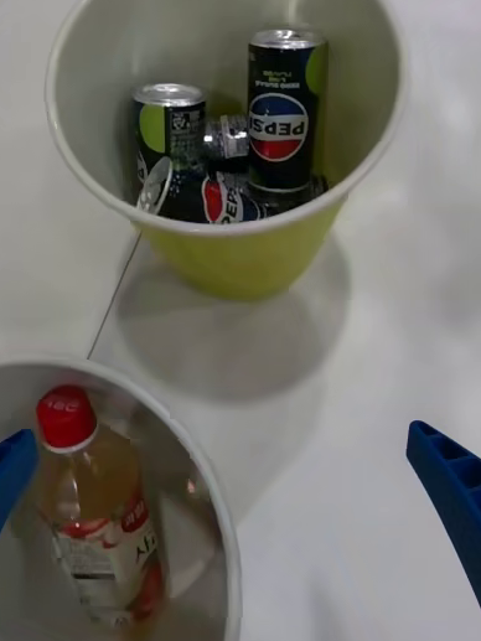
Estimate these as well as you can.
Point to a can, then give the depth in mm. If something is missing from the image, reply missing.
(221, 203), 355 millimetres

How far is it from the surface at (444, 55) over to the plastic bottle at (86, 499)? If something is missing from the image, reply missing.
approximately 554 millimetres

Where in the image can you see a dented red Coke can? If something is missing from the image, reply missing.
missing

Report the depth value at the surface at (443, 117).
approximately 506 millimetres

